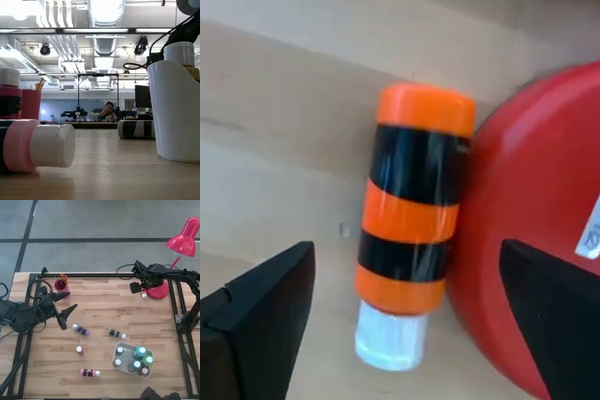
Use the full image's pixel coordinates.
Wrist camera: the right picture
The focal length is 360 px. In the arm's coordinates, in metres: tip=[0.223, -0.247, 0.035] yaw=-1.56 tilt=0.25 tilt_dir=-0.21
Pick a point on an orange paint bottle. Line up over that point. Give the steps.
Orange paint bottle: at (410, 222)
Going straight down, the gripper lands at: (412, 248)
Error right in the picture ≈ -0.001 m
Error up in the picture ≈ 0.009 m
Picture right, in the arm's axes = (cos(yaw), sin(yaw)) = (cos(-1.56), sin(-1.56)) = (0.011, -1.000)
Picture up, in the arm's axes = (-sin(yaw), cos(yaw)) = (1.000, 0.011)
Move = error right × picture right + error up × picture up = -0.001 × (0.011, -1.000) + 0.009 × (1.000, 0.011) = (0.009, 0.001) m
Target = tip + move = (0.223, -0.247) + (0.009, 0.001) = (0.232, -0.246) m
Length of the move = √(0.009² + 0.001²) = 0.009 m
Lined up to begin with (within 0.02 m)? 0.009 < 0.02, so yes
